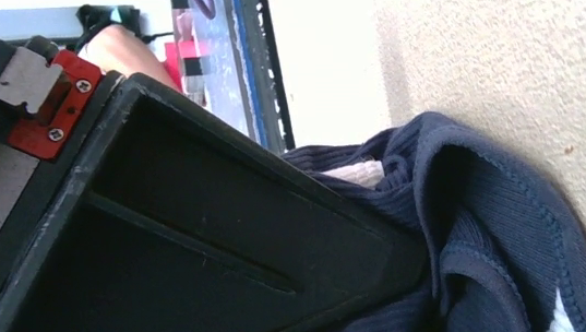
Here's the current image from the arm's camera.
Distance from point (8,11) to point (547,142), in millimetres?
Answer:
2904 mm
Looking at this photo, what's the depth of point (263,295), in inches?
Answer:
4.0 in
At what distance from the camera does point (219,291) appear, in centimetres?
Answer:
10.0 cm
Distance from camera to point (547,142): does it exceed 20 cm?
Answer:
no
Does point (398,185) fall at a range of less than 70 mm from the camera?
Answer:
no
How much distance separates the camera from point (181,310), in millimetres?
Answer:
98 mm
